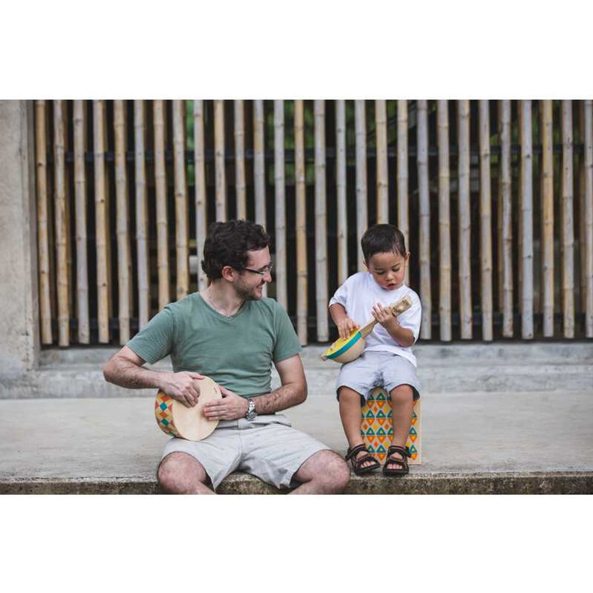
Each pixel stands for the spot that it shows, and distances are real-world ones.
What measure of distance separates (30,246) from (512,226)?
3.96m

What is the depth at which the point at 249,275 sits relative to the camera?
406cm

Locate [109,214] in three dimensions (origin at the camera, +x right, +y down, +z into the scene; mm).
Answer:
(-1605, -704, 7773)

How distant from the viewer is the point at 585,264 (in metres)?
7.44

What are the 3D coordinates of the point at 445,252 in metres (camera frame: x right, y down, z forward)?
(1.21, -0.36, 7.32)

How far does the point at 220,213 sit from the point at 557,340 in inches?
118

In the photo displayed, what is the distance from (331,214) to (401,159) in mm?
785

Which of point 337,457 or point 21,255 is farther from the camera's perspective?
point 21,255

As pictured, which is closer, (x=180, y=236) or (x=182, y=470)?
(x=182, y=470)

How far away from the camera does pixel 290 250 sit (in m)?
7.72

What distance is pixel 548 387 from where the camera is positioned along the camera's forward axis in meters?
7.24

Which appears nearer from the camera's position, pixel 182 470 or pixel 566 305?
pixel 182 470

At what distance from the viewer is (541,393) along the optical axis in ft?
23.2

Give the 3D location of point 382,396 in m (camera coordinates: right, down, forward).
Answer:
(0.41, 0.47, 4.27)

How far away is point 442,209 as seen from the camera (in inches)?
290

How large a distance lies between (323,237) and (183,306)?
338 centimetres

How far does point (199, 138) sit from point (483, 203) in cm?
236

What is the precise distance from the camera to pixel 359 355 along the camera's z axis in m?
4.32

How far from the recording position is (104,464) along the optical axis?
4539mm

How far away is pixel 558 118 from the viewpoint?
7.72 metres

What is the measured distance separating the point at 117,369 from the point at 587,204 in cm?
482
